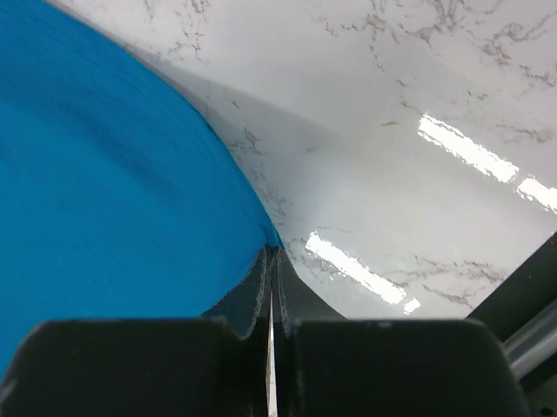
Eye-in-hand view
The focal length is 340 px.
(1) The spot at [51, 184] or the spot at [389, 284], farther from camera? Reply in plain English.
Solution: Comparing the spot at [51, 184] with the spot at [389, 284], the object at greater depth is the spot at [51, 184].
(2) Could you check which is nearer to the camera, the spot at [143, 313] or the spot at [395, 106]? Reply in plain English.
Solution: Between the spot at [395, 106] and the spot at [143, 313], the nearer to the camera turns out to be the spot at [395, 106].
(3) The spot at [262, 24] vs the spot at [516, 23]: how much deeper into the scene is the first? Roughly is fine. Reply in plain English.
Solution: The extra depth of the spot at [262, 24] over the spot at [516, 23] is 3 centimetres.
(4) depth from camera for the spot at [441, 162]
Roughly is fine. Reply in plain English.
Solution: The distance from the camera to the spot at [441, 162] is 18 centimetres.
